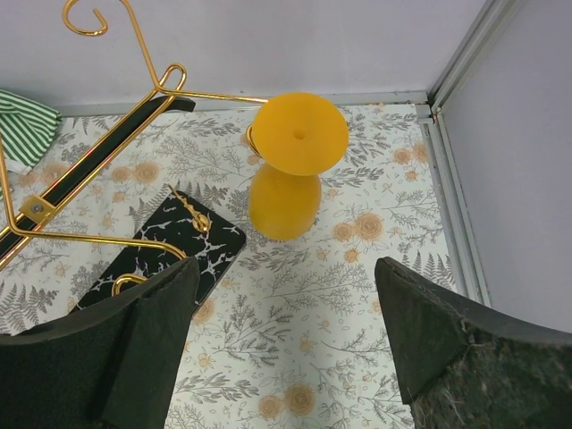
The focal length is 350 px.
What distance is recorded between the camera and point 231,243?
50.9cm

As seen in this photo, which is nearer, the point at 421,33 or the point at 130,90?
the point at 421,33

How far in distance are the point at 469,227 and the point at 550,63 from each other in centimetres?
26.5

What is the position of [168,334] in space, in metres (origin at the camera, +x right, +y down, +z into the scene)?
(-0.039, 0.037, 0.112)

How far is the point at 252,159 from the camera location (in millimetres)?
578

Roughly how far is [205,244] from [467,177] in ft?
1.48

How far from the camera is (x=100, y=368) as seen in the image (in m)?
0.07

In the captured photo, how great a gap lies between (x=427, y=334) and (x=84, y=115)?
67.4 cm

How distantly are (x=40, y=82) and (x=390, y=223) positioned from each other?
0.61m

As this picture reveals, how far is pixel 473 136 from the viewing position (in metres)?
0.58

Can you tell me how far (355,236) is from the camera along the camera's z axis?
53.9cm

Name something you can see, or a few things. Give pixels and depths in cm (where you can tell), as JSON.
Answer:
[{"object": "orange wine glass", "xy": [290, 165]}, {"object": "floral counter", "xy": [340, 339], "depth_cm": 48.8}, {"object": "gold rack", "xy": [165, 246]}]

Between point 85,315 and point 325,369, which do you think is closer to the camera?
point 85,315

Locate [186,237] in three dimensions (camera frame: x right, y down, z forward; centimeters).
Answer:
(-15.0, 2.7, 51.0)

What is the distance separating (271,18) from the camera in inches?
18.96

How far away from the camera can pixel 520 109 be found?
0.47 meters

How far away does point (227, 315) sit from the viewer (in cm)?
49.3
